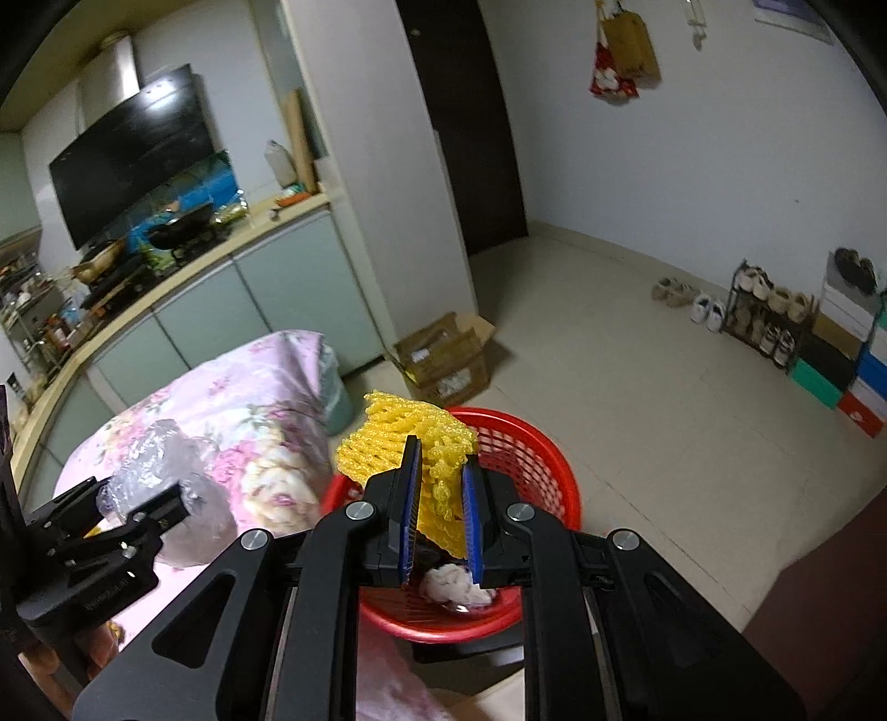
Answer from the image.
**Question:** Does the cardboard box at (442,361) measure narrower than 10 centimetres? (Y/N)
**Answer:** N

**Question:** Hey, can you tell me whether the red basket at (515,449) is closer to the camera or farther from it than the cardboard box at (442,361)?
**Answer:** closer

